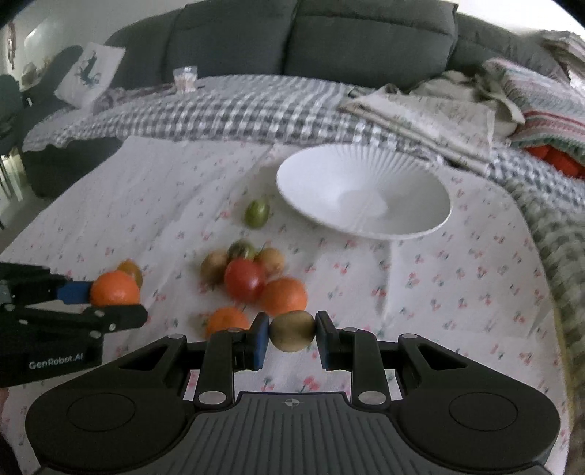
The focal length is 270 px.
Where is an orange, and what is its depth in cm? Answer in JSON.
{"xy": [114, 287], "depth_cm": 16.4}
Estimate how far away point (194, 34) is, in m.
0.85
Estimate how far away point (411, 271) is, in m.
0.26
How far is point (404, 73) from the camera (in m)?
0.69
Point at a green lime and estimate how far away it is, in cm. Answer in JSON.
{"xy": [259, 210], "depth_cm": 29.5}
